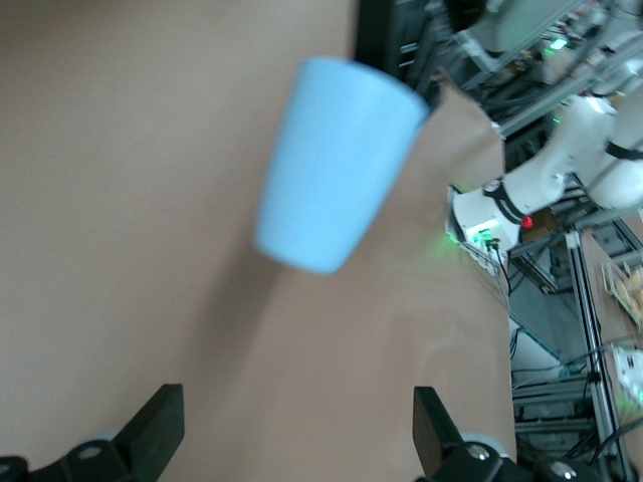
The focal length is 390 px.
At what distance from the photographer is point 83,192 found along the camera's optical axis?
46.3 centimetres

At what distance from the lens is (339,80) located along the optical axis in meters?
0.274

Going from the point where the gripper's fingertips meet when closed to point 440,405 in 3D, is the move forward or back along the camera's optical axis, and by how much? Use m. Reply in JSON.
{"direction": "back", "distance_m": 0.032}

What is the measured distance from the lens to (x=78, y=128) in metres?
0.490

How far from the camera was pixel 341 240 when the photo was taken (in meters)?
0.310

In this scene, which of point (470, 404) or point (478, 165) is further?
point (478, 165)

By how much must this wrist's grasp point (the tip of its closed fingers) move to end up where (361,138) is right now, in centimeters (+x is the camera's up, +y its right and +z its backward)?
(13.9, 3.7, -11.5)

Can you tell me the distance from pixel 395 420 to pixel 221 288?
35.0cm

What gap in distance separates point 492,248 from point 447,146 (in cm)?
33.3

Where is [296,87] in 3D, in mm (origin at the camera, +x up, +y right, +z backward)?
(123, -22, -303)

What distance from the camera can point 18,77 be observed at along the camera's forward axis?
0.469 metres

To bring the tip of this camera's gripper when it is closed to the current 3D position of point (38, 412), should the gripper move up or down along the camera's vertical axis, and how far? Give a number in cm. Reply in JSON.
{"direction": "down", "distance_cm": 9.4}

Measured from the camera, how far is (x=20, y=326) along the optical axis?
0.377 metres

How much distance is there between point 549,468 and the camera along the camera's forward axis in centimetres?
9.6

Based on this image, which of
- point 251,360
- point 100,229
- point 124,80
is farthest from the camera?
point 124,80

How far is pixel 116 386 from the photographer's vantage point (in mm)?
406

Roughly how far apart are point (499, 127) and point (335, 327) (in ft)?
4.500

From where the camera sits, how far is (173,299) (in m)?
0.480

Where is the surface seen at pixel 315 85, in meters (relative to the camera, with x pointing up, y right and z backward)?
(0.117, -0.006, -0.284)

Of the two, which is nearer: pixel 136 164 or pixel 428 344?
pixel 136 164

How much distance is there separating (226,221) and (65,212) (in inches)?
7.90

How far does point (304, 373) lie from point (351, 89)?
40.8 centimetres

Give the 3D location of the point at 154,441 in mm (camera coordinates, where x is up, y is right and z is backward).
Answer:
(-63, -55, -125)

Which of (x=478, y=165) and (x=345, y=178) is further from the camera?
(x=478, y=165)

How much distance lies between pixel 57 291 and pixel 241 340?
0.710 feet

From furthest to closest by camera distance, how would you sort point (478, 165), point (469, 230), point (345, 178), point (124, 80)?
point (478, 165)
point (469, 230)
point (124, 80)
point (345, 178)

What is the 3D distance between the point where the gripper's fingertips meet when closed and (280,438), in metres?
0.381
